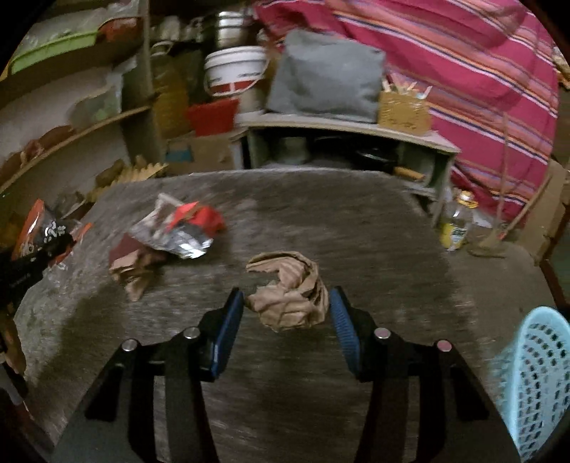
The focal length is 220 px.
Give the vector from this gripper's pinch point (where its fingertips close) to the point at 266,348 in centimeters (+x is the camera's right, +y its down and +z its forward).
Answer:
(-1.8, 6.0, 3.9)

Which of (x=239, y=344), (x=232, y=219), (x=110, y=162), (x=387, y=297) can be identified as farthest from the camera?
(x=110, y=162)

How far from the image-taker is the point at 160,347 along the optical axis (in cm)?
6.8

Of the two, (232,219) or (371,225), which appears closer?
(371,225)

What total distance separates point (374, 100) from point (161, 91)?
2.787 feet

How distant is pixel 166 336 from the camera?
173 mm

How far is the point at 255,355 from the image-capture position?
0.532 feet

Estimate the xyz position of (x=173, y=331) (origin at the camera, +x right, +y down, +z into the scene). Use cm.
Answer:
(-10.9, 9.5, 17.8)

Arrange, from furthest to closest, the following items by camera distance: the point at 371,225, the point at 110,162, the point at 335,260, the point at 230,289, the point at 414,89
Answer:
the point at 110,162, the point at 414,89, the point at 371,225, the point at 335,260, the point at 230,289

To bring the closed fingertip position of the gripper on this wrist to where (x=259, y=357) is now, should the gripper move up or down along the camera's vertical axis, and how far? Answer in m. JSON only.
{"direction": "down", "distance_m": 0.066}

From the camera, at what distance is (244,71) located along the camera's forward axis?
75.3 cm

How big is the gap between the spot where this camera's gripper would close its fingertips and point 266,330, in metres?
0.075

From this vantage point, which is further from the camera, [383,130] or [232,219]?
[383,130]

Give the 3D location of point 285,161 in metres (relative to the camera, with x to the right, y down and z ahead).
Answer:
(-0.003, -0.301, 0.875)

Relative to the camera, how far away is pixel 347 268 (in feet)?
0.766

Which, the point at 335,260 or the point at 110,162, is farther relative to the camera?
the point at 110,162

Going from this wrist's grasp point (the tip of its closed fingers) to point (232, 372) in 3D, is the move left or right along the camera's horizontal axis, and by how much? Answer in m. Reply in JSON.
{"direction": "left", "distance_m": 0.045}

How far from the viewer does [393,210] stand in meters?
0.312

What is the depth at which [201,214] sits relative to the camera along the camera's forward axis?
238 mm

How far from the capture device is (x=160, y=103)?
692 millimetres

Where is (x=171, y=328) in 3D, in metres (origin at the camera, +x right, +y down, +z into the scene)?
(-0.113, 0.093, 0.181)

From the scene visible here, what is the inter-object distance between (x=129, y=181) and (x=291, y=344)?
33.33 inches

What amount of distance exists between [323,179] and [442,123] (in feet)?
2.956

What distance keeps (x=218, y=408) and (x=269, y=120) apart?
822 mm

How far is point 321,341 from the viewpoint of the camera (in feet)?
0.559

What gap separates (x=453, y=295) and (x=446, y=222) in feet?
2.938

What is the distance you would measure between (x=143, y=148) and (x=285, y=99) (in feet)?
2.142
